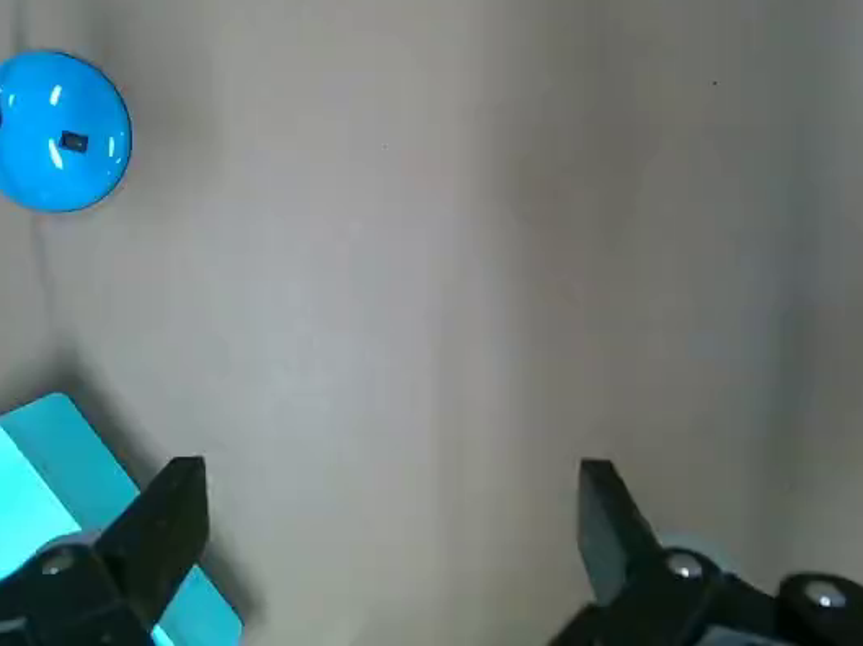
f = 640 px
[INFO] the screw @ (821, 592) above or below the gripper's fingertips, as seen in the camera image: Below.
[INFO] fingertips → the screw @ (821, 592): 93mm.
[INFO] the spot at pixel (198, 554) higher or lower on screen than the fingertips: Lower.
